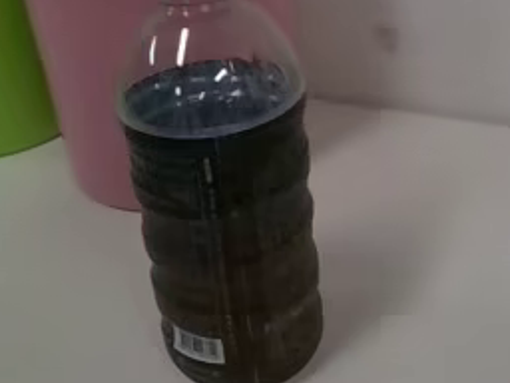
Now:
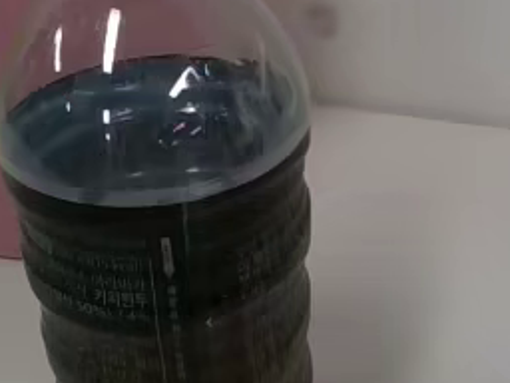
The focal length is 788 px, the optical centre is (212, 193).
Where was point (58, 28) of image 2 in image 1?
[153, 40]
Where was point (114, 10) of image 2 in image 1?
[184, 29]
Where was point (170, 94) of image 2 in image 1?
[213, 80]
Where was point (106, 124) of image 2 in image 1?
[177, 95]
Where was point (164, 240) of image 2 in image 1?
[205, 159]
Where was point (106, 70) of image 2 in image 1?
[178, 64]
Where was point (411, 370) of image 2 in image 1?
[408, 292]
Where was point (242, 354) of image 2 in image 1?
[256, 238]
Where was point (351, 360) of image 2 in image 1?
[366, 283]
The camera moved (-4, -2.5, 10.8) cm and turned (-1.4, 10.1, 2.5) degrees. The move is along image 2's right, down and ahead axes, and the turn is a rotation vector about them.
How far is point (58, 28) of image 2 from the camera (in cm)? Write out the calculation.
Match in image 1: (153, 40)
Lens distortion: small
With the camera's turn undone = (153, 40) rotated by (1.4, -10.1, -2.5) degrees = (2, 21)
Shift in x = 2 - 58 = -56 px
Pixels from centre = 2 - 212 = -210 px
Depth = (focal length * move right - pixels from centre * move ahead) / shift = (788 * (-4) - (-210) * 10.8) / (-56) = (-3152 - (-2268)) / (-56) = -884 / (-56) = 15.8 cm
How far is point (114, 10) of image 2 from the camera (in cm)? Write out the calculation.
Match in image 1: (184, 29)
Lens distortion: small
With the camera's turn undone = (184, 29) rotated by (1.4, -10.1, -2.5) degrees = (34, 9)
Shift in x = 34 - 114 = -80 px
Pixels from centre = 34 - 212 = -178 px
Depth = (focal length * move right - pixels from centre * move ahead) / shift = (788 * (-4) - (-178) * 10.8) / (-80) = (-3152 - (-1922.4)) / (-80) = -1229.6 / (-80) = 15.4 cm
